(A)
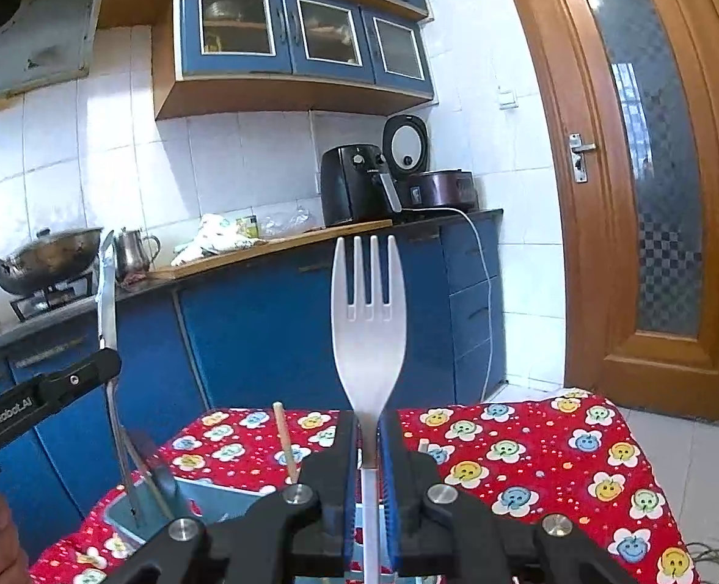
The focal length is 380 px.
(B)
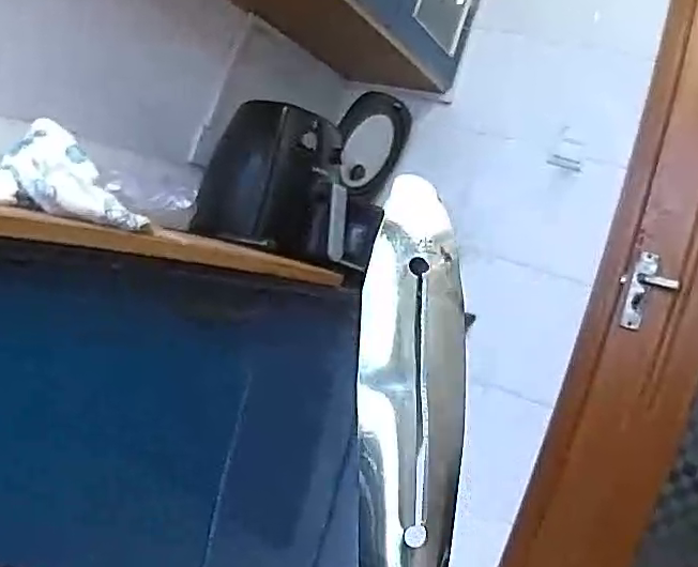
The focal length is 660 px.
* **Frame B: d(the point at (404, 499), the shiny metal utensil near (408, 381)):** 2.2 cm
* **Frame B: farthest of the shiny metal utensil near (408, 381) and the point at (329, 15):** The point at (329, 15)
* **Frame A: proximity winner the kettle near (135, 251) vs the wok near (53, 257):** The wok
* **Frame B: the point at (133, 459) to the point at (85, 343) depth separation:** 9.9 cm
